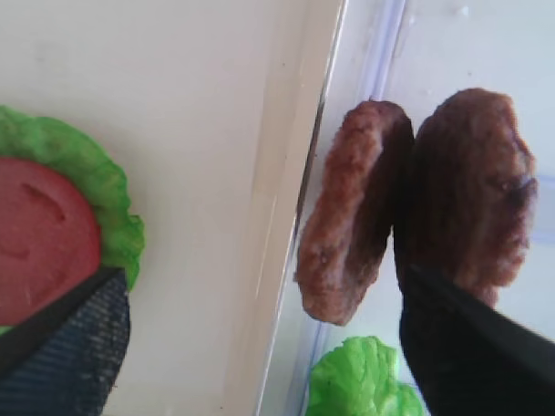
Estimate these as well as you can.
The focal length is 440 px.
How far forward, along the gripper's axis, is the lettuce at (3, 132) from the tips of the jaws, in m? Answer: That'd be 0.094 meters.
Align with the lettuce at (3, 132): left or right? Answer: The answer is left.
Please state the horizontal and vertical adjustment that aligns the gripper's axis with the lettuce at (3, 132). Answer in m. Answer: Go 0.116 meters to the left and 0.024 meters up.
